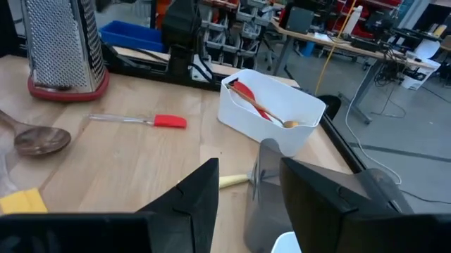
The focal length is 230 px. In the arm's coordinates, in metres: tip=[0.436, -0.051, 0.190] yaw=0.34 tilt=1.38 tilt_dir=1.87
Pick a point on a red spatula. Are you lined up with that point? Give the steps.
Red spatula: pixel (169, 121)
Spot straight below the gripper: below the image
Error right in the image ≈ -0.083 m
Error up in the image ≈ 0.282 m
Image right, in the arm's axes = (cos(yaw), sin(yaw)) = (cos(0.34), sin(0.34)) = (0.943, 0.333)
Image up, in the arm's axes = (-sin(yaw), cos(yaw)) = (-0.333, 0.943)
Move = error right × image right + error up × image up = -0.083 × (0.943, 0.333) + 0.282 × (-0.333, 0.943) = (-0.172, 0.238) m
New position = tip + move = (0.436, -0.051) + (-0.172, 0.238) = (0.264, 0.187) m
Length of the move = √((-0.172)² + 0.238²) = 0.294 m
Lined up (within 0.02 m)? 0.294 ≥ 0.02, so no
